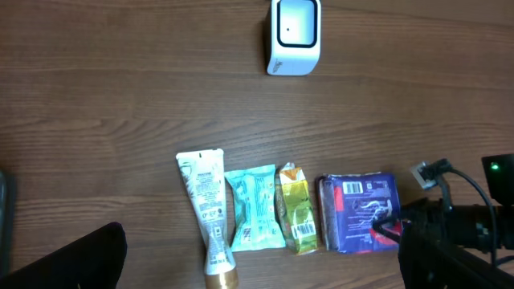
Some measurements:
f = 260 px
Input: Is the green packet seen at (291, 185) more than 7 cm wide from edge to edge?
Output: no
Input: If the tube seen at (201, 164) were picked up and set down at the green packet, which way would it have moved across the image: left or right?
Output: right
